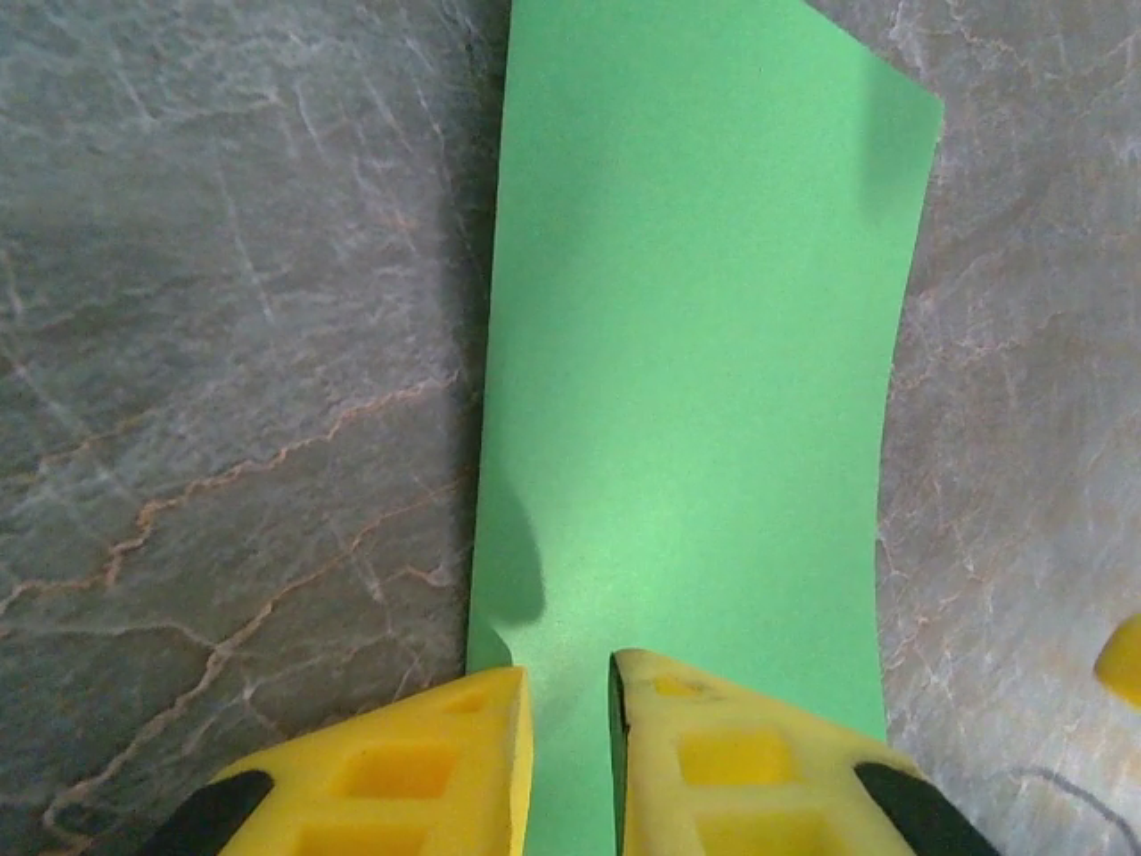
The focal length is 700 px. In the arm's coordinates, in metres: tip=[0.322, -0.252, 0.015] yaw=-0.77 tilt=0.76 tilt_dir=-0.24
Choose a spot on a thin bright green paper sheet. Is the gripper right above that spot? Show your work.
Thin bright green paper sheet: pixel (715, 168)
Going straight down, the gripper lands at: (551, 678)
Gap right in the picture ~ 0.032 m
Gap up in the picture ~ 0.073 m
Picture right, in the arm's axes = (cos(yaw), sin(yaw)) = (cos(-0.77), sin(-0.77)) = (0.718, -0.696)
Picture up, in the arm's axes = (-sin(yaw), cos(yaw)) = (0.696, 0.718)
Move = gap right * picture right + gap up * picture up = 0.032 * (0.718, -0.696) + 0.073 * (0.696, 0.718) = (0.074, 0.030) m
New position = tip + move = (0.322, -0.252) + (0.074, 0.030) = (0.396, -0.222) m
Length of the move = sqrt(0.074**2 + 0.030**2) = 0.080 m
Lined up (within 0.02 m)? 0.080 >= 0.02, so no
